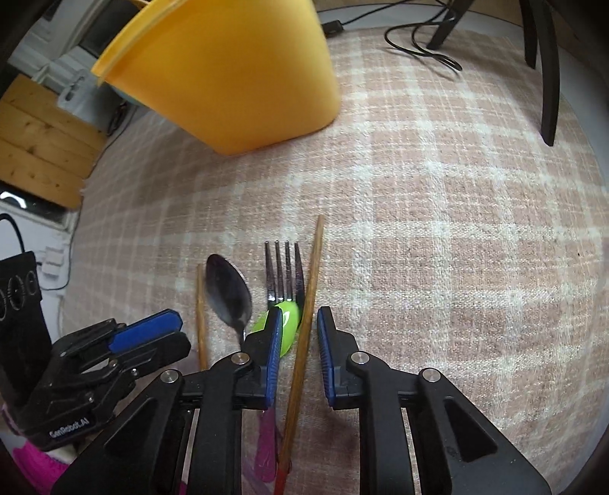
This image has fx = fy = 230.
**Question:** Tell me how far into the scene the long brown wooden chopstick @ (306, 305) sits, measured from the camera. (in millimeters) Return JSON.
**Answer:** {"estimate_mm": 134}

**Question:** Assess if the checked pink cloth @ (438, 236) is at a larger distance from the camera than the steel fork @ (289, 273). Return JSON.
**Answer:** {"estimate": false}

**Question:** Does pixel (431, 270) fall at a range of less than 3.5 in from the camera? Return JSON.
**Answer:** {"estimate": false}

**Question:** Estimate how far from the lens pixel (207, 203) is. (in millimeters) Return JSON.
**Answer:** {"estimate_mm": 186}

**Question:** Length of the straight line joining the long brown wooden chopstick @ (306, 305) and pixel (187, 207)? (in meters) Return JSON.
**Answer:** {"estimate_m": 0.145}

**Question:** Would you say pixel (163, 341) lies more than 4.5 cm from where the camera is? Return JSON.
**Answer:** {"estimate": true}

